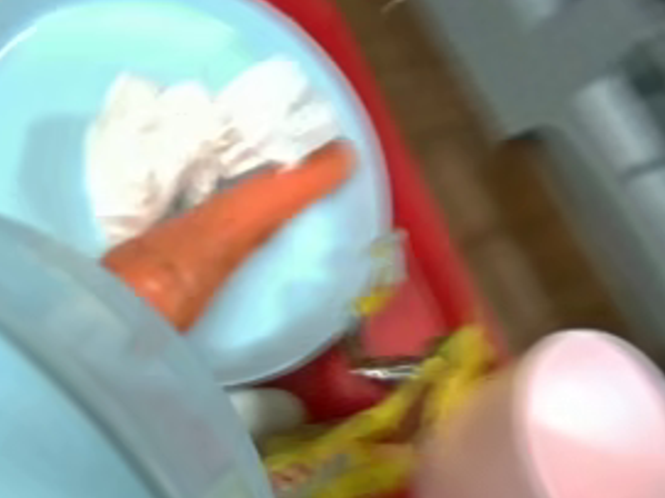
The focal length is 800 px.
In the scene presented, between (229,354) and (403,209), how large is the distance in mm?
117

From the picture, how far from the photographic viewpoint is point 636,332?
0.43m

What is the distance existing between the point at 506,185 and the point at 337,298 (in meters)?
0.15

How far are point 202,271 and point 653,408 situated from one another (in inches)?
6.73

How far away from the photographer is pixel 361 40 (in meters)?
0.42

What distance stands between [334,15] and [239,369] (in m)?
0.19

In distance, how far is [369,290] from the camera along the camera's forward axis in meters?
0.33

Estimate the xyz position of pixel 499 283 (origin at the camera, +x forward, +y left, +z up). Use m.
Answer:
(0.401, -0.082, -0.017)

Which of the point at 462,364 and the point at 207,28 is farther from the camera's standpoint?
the point at 207,28

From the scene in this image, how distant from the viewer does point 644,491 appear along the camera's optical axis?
27.8 centimetres

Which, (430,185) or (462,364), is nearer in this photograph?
(462,364)

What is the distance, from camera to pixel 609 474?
27.4 centimetres

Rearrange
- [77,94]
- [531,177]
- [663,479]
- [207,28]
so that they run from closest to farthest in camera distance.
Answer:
[663,479], [77,94], [207,28], [531,177]

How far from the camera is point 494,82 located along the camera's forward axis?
434 mm

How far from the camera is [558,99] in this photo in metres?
0.41

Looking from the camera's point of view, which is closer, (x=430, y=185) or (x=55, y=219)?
(x=55, y=219)

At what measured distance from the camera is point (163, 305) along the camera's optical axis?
10.29 inches

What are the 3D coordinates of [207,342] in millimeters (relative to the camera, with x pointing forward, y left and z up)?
(304, 48, -36)

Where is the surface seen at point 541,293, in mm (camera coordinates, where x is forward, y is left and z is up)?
(412, -106, -23)

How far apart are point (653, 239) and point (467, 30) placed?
0.481ft

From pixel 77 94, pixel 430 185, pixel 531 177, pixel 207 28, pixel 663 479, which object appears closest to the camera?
pixel 663 479

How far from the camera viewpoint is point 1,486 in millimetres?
127

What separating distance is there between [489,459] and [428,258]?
0.12 metres
